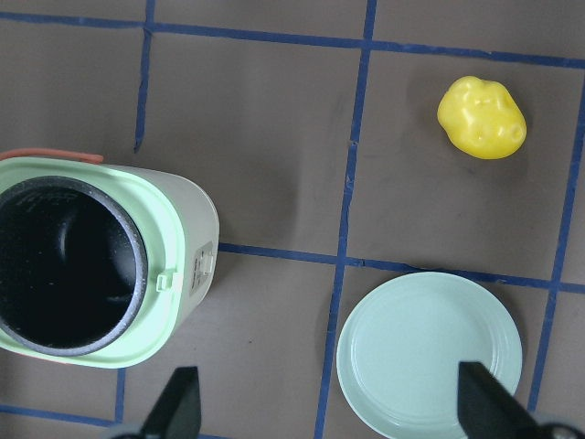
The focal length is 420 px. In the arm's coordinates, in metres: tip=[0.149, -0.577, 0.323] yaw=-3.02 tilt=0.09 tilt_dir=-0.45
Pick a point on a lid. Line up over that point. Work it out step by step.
Lid: pixel (425, 322)
Going straight down, the gripper lands at: (328, 257)
Offset right in the image: about 0.110 m
Offset up in the image: about -0.075 m
Image right, in the arm's axes = (cos(yaw), sin(yaw)) = (cos(-3.02), sin(-3.02)) = (-0.993, -0.121)
Image up, in the arm's axes = (-sin(yaw), cos(yaw)) = (0.121, -0.993)
Move = offset right * image right + offset up * image up = 0.110 * (-0.993, -0.121) + (-0.075) * (0.121, -0.993) = (-0.118, 0.061) m
Goal = tip + move = (0.149, -0.577) + (-0.118, 0.061) = (0.031, -0.516) m
Length of the move = sqrt((-0.118)^2 + 0.061^2) = 0.133 m
Lined up to begin with (within 0.02 m)? 0.133 >= 0.02, so no
